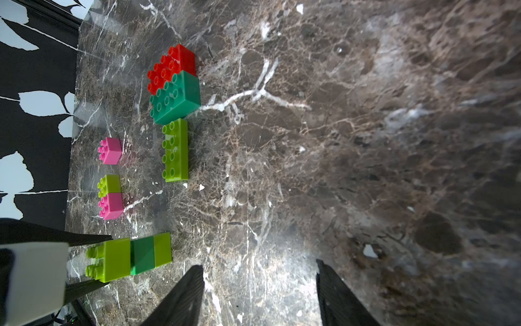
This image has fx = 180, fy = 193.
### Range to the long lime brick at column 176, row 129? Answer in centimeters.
About 20.3 centimeters

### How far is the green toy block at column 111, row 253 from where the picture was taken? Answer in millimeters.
About 162 millimeters

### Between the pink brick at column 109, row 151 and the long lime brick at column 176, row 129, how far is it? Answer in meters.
About 0.188 meters

